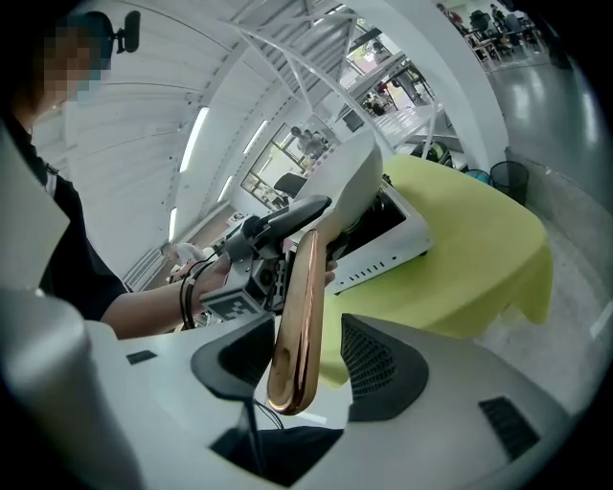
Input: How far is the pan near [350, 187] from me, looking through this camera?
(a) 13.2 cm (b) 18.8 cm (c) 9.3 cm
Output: (b)
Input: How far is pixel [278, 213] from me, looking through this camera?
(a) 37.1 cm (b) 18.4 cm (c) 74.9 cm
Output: (b)
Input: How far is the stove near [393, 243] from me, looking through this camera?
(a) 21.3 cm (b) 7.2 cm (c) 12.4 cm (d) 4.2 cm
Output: (a)
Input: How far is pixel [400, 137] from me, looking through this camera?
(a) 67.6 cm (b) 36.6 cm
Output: (a)
